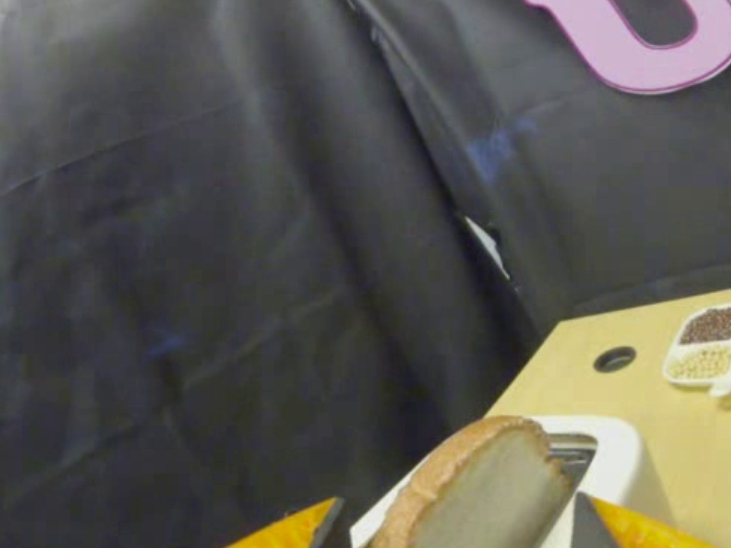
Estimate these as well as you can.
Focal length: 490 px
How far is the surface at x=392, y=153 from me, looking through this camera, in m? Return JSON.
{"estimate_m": 0.870}
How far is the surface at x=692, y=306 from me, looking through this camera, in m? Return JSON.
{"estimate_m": 0.566}
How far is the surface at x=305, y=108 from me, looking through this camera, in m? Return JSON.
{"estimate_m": 0.828}
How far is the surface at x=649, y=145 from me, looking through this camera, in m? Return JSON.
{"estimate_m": 0.663}
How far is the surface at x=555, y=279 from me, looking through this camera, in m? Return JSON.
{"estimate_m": 0.867}
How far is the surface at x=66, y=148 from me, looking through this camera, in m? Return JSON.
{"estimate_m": 0.604}
